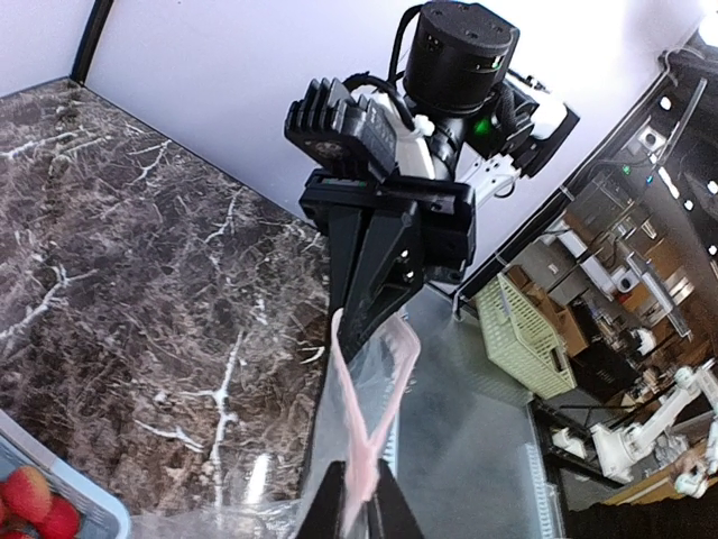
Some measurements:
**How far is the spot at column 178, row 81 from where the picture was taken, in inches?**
roughly 25.9 inches

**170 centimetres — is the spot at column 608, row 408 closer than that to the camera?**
no

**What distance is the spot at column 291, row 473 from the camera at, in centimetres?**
roughly 36.6 centimetres

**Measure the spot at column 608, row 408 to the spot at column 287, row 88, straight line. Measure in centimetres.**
roughly 379.2 centimetres

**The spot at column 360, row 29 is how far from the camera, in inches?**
roughly 23.0 inches

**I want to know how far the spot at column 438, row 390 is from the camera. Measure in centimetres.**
roughly 61.1 centimetres

